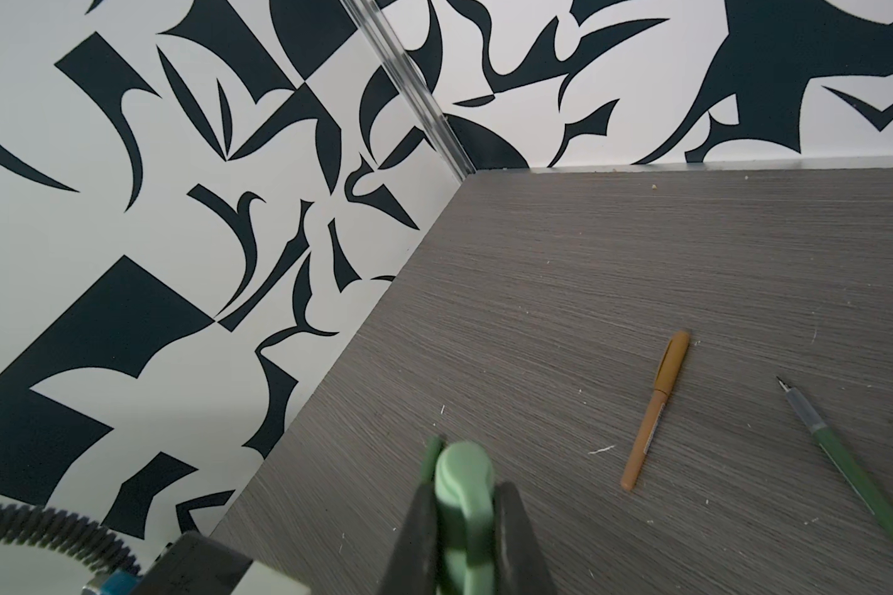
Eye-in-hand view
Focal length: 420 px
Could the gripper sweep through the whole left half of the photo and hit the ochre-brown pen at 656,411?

no

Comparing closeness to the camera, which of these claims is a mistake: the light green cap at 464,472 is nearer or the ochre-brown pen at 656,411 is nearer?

the ochre-brown pen is nearer

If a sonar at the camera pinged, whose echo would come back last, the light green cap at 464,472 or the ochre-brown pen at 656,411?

the ochre-brown pen

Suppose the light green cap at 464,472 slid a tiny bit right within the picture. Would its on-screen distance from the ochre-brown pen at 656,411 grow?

no

